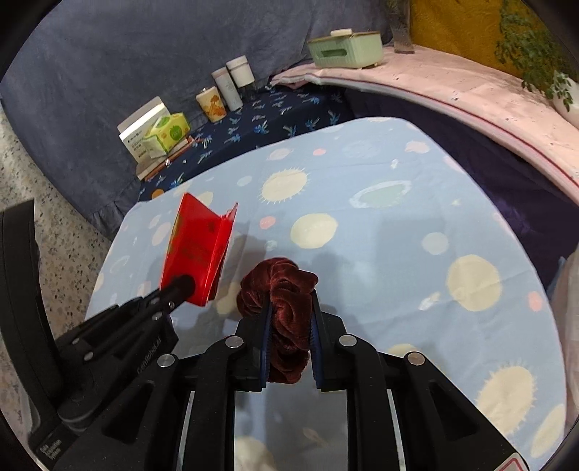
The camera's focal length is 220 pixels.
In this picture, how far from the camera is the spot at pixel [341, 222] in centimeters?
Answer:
21.9
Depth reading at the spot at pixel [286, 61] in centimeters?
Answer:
71.5
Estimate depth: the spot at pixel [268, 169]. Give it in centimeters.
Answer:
32.0
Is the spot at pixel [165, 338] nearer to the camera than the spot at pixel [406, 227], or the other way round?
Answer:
spot at pixel [165, 338]
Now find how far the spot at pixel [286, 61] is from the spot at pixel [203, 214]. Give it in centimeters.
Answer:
91.4
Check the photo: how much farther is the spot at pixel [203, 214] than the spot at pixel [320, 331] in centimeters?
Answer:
10.2
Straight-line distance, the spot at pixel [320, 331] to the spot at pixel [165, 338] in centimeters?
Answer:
8.3
